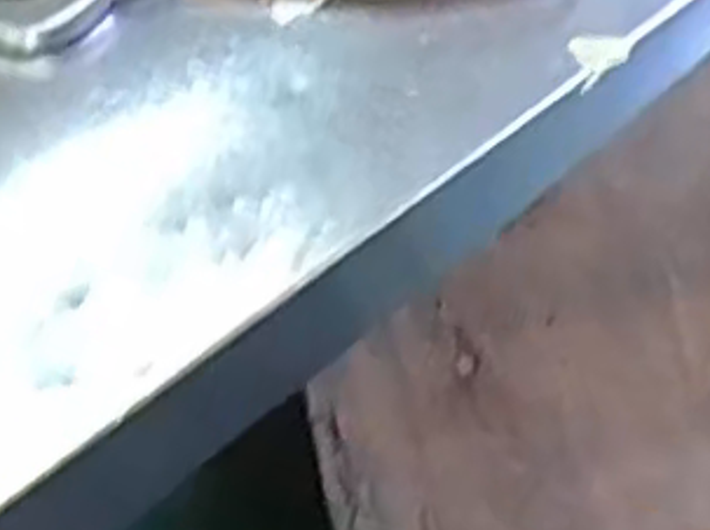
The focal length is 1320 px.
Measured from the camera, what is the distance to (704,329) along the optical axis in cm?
100.1

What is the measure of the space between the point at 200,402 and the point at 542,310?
647 millimetres

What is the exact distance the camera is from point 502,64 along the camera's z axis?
1.277 feet

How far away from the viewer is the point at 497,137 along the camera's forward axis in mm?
379

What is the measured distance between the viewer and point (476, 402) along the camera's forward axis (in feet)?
3.221

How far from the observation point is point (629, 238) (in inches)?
40.55

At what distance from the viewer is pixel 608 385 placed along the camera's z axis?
38.07 inches

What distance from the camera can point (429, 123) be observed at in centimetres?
38.0

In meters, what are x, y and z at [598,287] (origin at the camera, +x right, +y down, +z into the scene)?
(0.185, 0.017, 1.002)

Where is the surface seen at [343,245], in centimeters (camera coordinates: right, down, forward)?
(-0.3, -0.5, 36.4)

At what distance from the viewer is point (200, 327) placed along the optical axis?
0.353m

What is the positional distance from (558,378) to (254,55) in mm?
629

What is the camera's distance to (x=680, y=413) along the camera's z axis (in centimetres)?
96.3

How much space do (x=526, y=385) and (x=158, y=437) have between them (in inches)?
25.29

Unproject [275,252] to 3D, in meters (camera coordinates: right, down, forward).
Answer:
(-0.022, -0.004, 0.363)
